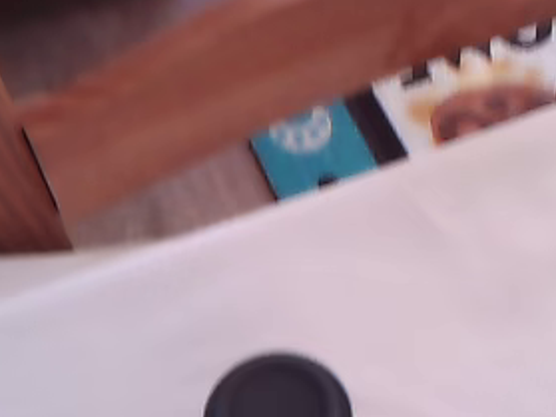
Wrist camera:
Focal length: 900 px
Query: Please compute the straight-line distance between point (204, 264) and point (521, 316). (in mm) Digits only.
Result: 104
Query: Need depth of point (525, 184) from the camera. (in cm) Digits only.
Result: 31.0
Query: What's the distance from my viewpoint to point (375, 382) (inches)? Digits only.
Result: 10.6
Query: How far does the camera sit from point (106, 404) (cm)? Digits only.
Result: 26.8
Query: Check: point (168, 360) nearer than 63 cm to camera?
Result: yes
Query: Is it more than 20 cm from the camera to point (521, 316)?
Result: yes
